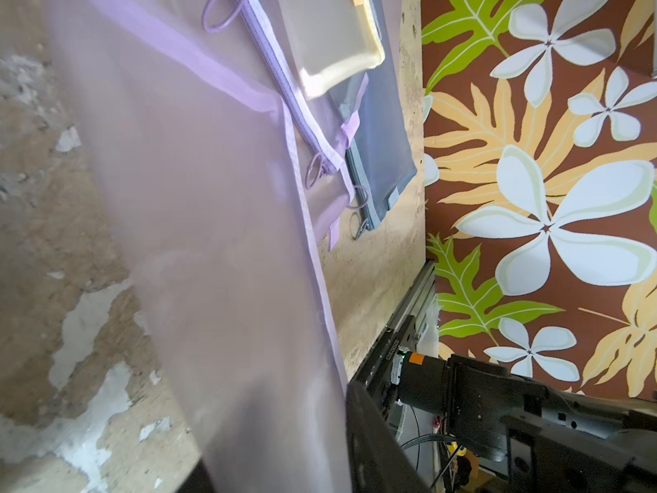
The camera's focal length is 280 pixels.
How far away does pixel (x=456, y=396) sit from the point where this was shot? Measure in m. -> approx. 0.327 meters
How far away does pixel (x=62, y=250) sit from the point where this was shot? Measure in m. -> approx. 0.084 meters
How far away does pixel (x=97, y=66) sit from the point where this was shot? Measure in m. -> approx. 0.090 meters
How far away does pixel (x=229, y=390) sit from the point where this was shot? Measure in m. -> approx. 0.149 meters
